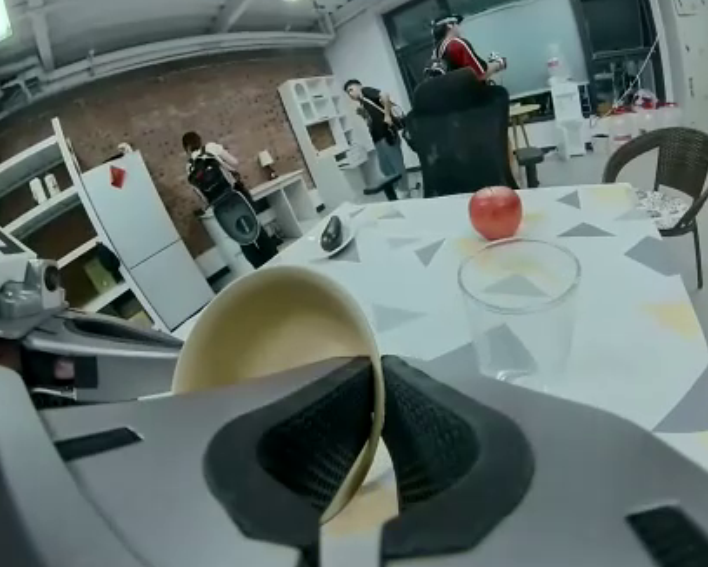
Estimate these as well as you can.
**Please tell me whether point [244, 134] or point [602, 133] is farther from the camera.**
point [244, 134]

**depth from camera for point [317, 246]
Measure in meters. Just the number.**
0.58

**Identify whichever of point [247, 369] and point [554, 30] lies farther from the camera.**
point [554, 30]

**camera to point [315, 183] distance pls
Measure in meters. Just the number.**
3.62

